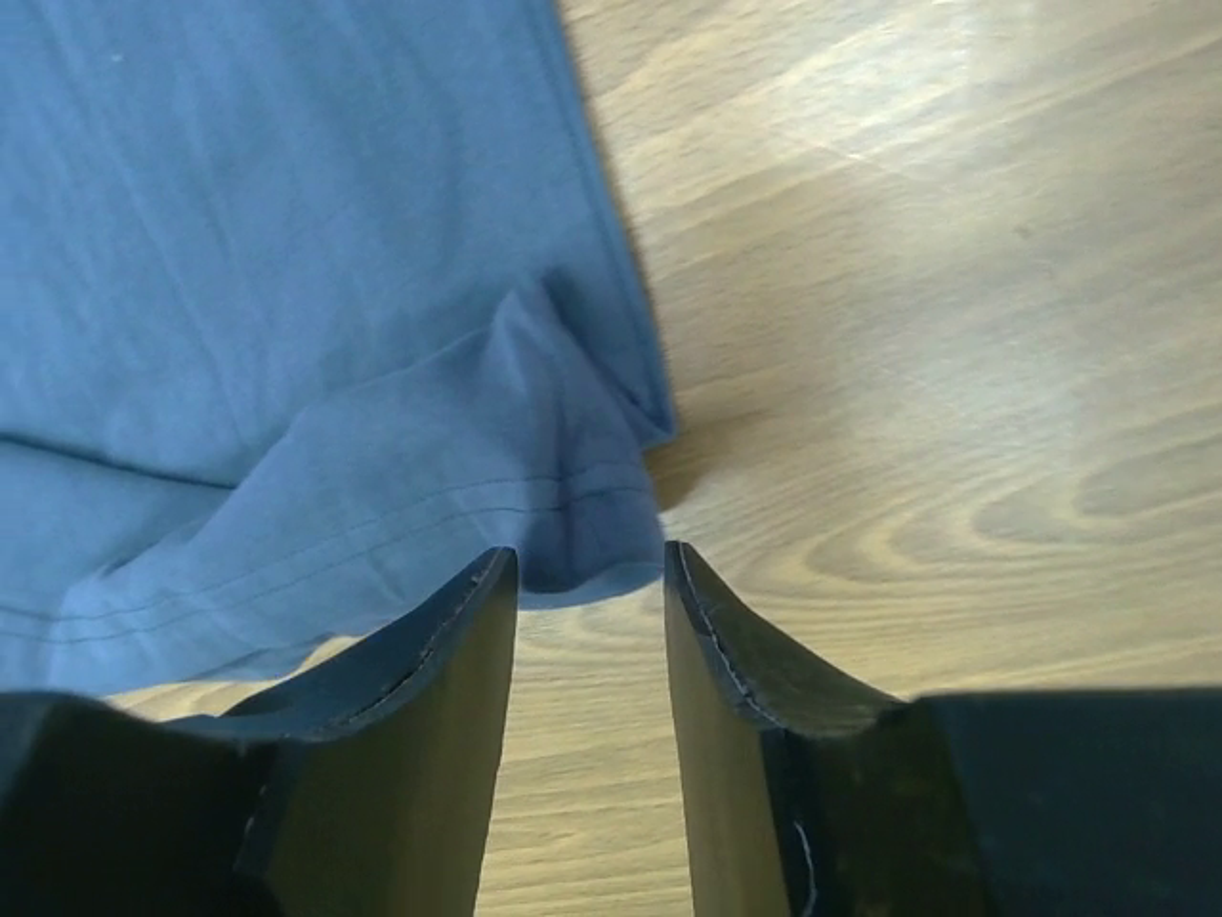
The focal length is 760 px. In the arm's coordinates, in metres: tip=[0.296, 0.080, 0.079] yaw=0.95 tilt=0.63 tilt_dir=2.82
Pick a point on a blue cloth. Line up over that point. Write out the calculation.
Blue cloth: pixel (329, 342)
Going straight down, the gripper lands at: (626, 501)
Error right in the image ≈ -0.084 m
Error up in the image ≈ 0.036 m
Image right, in the arm's axes = (cos(yaw), sin(yaw)) = (cos(0.95), sin(0.95)) = (0.582, 0.813)
Image up, in the arm's axes = (-sin(yaw), cos(yaw)) = (-0.813, 0.582)
Move = error right · image right + error up · image up = -0.084 · (0.582, 0.813) + 0.036 · (-0.813, 0.582) = (-0.078, -0.047) m
New position = tip + move = (0.296, 0.080) + (-0.078, -0.047) = (0.218, 0.033) m
Length of the move = √((-0.078)² + (-0.047)²) = 0.091 m
Lined up before moving (within 0.02 m)? 0.091 ≥ 0.02, so no
